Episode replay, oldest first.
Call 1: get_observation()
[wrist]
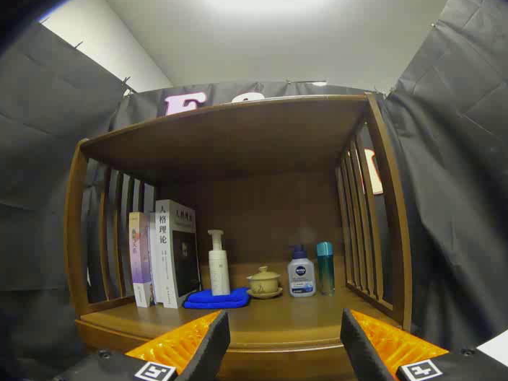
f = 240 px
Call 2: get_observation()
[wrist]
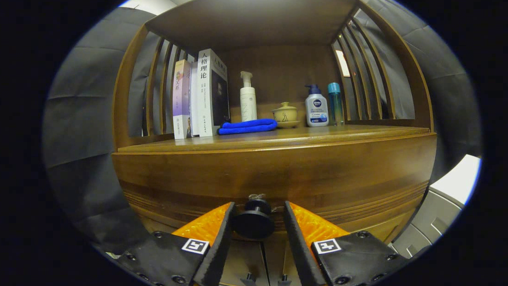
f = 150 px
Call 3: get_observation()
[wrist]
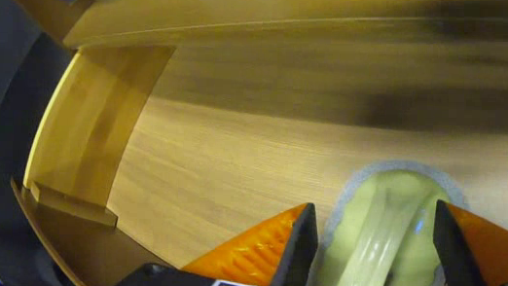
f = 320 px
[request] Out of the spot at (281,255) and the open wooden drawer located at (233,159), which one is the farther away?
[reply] the open wooden drawer located at (233,159)
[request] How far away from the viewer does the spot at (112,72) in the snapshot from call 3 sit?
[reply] I'd estimate 29.7 centimetres.
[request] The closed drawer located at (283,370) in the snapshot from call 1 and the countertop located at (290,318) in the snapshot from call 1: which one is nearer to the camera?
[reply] Going with the closed drawer.
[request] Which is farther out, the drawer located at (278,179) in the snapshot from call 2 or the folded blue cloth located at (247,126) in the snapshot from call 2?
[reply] My answer is the folded blue cloth.
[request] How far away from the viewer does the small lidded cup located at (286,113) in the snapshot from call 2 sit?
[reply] Close to 39.0 centimetres.
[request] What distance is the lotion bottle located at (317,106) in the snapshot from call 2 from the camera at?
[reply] 37.6 centimetres, roughly.
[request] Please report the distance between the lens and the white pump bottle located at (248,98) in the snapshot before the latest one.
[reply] 39.3 centimetres, roughly.
